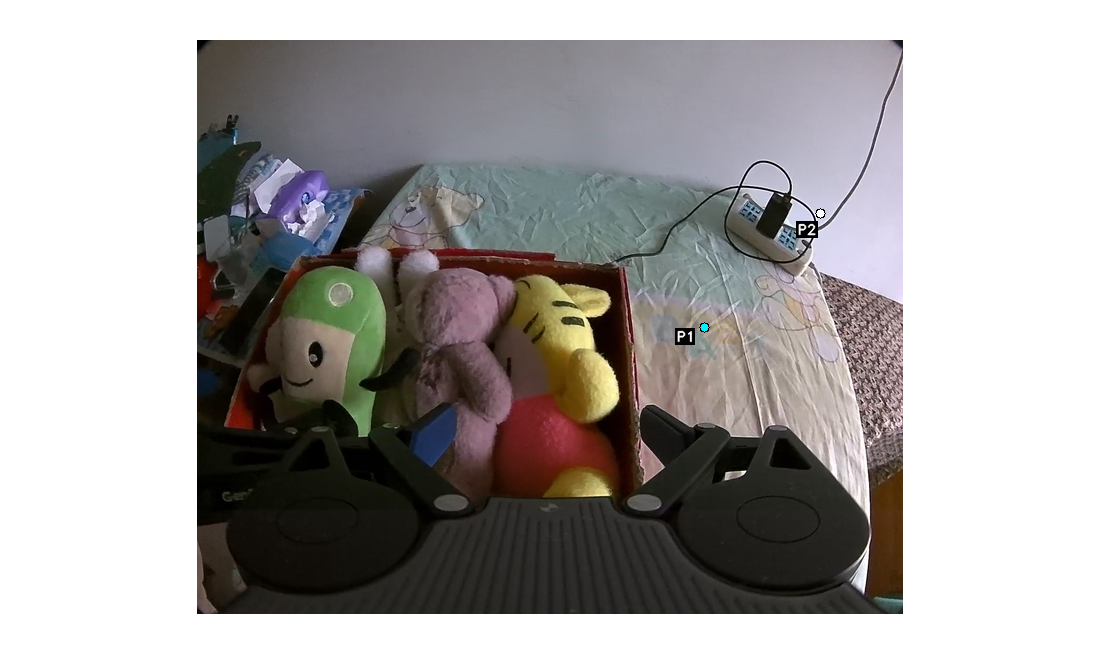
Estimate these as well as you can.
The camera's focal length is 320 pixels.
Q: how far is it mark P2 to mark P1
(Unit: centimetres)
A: Around 50.7 centimeters
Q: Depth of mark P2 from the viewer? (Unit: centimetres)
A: Around 51.8 centimeters
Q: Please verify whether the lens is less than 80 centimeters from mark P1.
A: Yes
